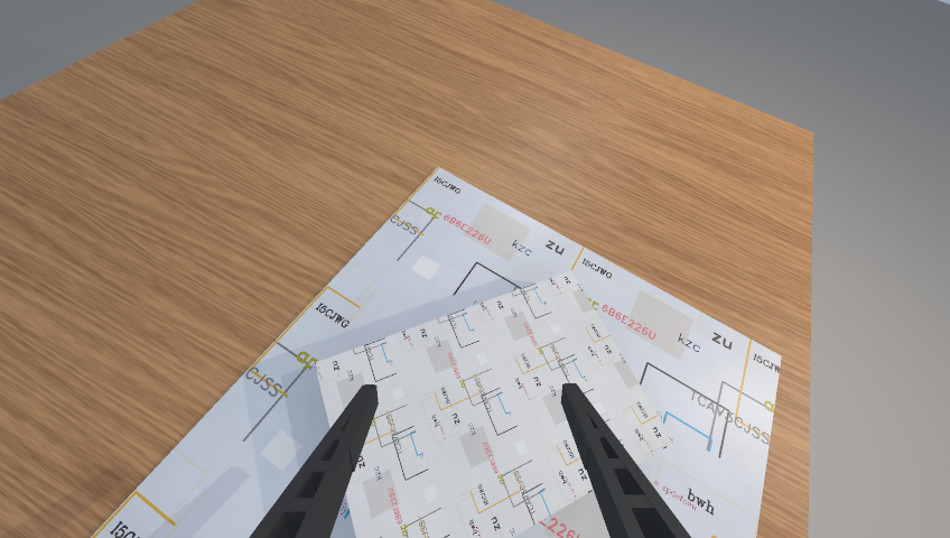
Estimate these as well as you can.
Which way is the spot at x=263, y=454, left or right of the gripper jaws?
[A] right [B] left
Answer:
B
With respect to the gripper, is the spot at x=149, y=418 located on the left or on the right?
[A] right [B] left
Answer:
B
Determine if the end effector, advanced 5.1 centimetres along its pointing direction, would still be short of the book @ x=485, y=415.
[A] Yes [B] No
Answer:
A
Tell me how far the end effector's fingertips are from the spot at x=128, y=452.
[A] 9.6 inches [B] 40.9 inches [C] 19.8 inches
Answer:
A
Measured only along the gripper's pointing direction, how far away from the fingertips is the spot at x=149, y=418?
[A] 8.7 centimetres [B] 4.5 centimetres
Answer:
A
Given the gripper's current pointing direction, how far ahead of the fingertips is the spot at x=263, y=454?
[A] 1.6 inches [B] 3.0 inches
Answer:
B
